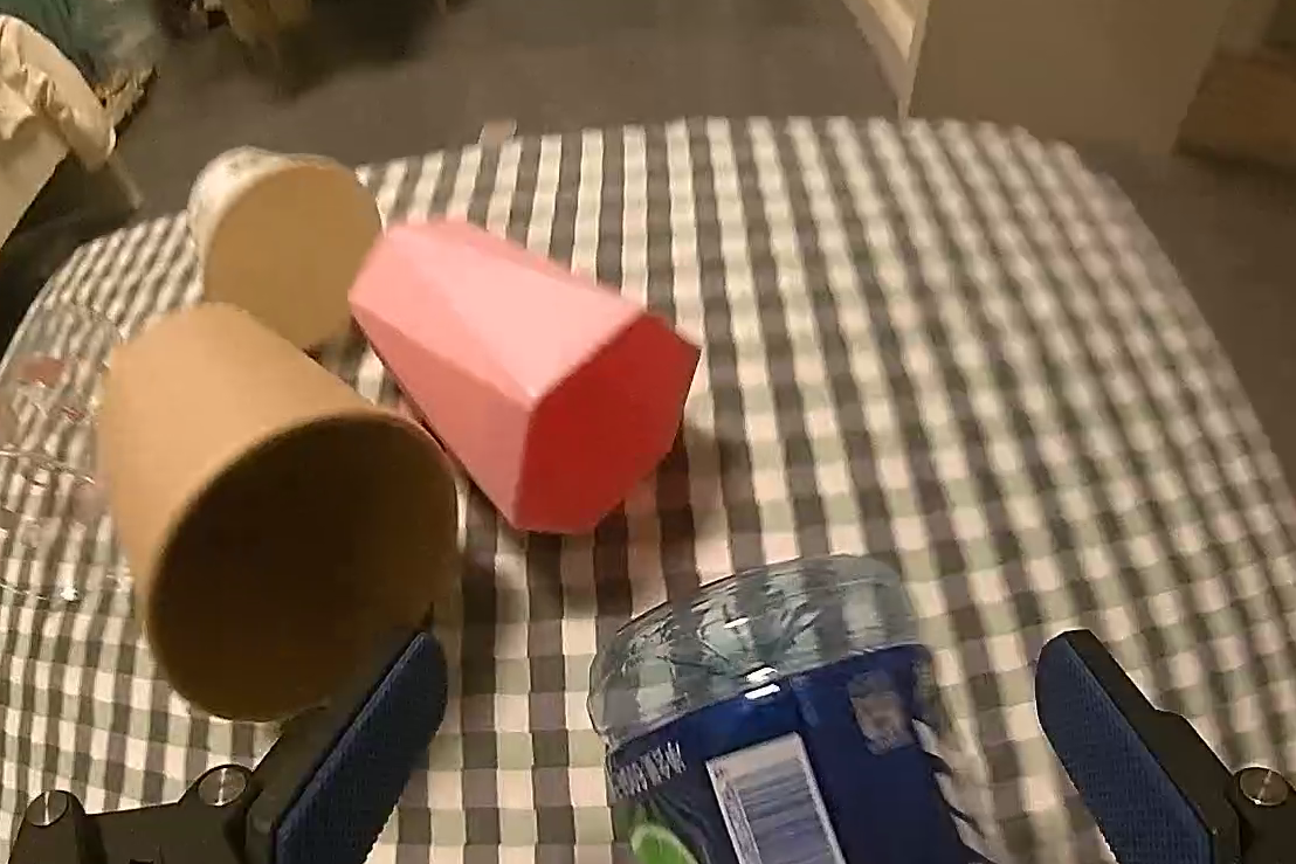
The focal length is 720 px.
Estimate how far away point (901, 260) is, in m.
0.27
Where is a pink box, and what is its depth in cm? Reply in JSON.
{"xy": [547, 381], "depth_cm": 15.3}
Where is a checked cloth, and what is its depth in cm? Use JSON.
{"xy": [964, 375], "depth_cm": 23.5}
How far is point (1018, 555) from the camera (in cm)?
19.8
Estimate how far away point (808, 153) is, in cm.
30.2
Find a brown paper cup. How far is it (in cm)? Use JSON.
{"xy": [282, 513], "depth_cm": 18.6}
